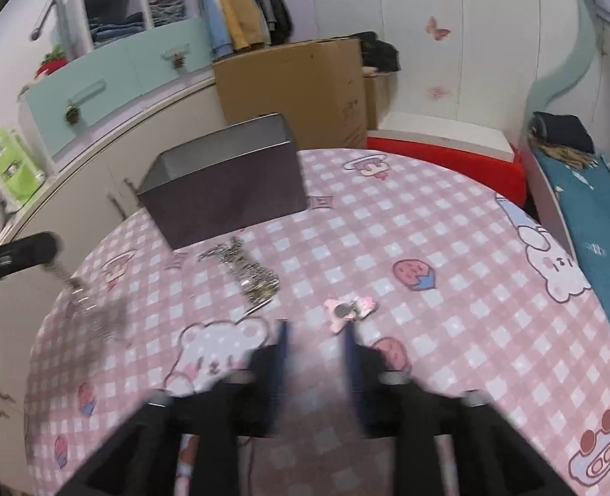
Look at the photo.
Which is the closer of the two, the small pink hair clip or the spot at (106,215)?
Answer: small pink hair clip
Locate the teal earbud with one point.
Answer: no teal earbud visible
Locate the pink checked tablecloth with one point.
Answer: (447,238)
